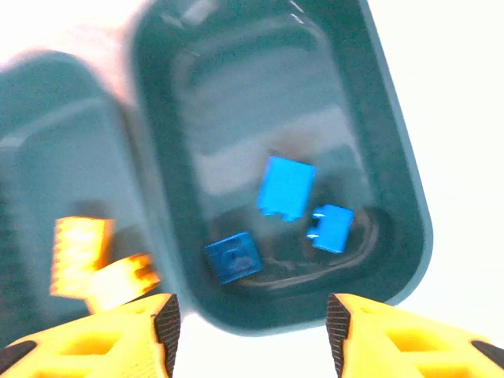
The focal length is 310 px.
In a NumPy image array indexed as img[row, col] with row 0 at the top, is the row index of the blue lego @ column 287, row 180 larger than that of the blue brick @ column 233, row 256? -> no
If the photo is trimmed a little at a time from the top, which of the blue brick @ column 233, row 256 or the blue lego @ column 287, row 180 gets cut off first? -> the blue lego
